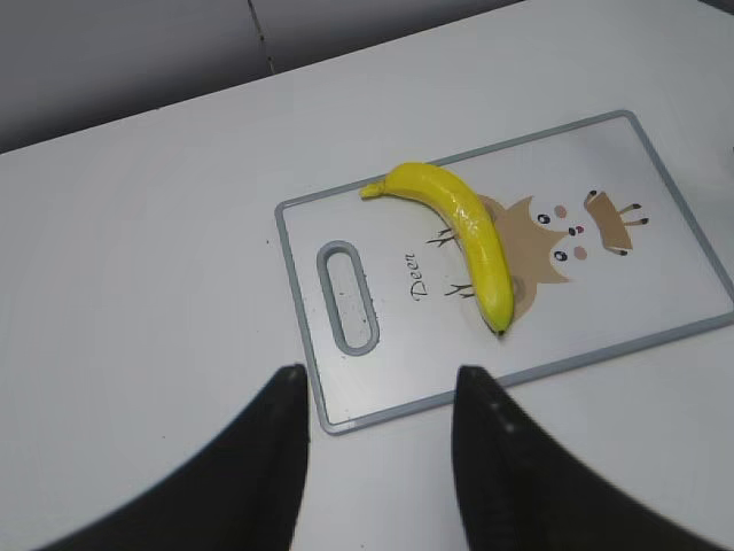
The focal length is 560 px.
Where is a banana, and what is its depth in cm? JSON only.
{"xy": [429, 184], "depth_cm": 50.3}
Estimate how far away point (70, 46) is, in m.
0.551
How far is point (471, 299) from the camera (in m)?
0.489
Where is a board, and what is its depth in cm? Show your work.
Position in the image: (617, 272)
Edge pixels: (300, 320), (691, 212)
Apparent span = √((691 - 300)² + (320 - 212)²) = 406 px
Actual span ≈ 35.7 cm
Depth = focal length × actual span / apparent span = 560 × 35.7 / 406 = 49.2 cm
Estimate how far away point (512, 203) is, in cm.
52.0
